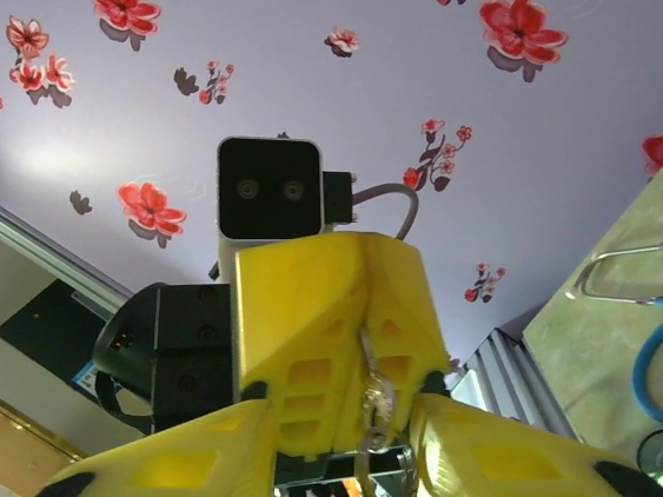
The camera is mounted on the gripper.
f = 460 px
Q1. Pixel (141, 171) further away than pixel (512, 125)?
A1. Yes.

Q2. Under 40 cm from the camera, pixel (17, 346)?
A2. No.

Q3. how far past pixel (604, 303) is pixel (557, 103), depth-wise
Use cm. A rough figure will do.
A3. Looks like 12 cm.

